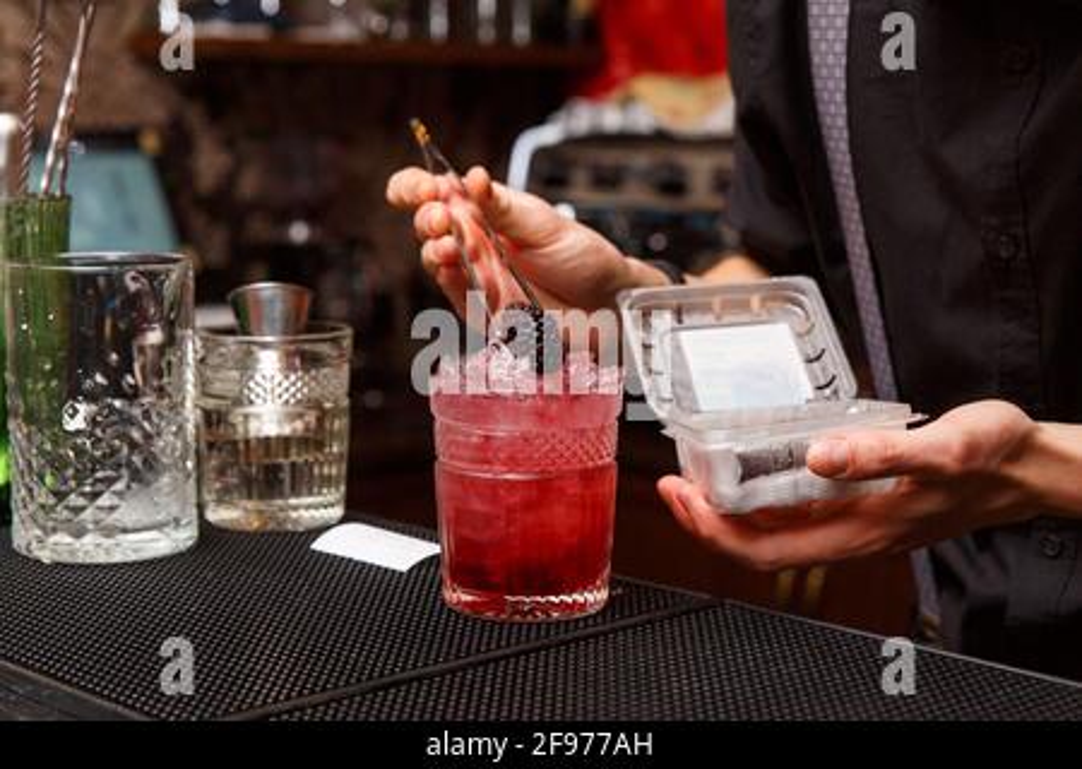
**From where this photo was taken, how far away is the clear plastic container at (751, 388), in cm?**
122.8 centimeters

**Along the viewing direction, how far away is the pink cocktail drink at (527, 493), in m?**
1.129 meters

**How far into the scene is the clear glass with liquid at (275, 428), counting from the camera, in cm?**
127.7 centimeters

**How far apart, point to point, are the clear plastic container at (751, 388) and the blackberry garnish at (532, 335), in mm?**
141 millimeters

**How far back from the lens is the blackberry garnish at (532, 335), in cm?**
113.1 centimeters

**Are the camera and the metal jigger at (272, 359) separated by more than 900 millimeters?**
yep

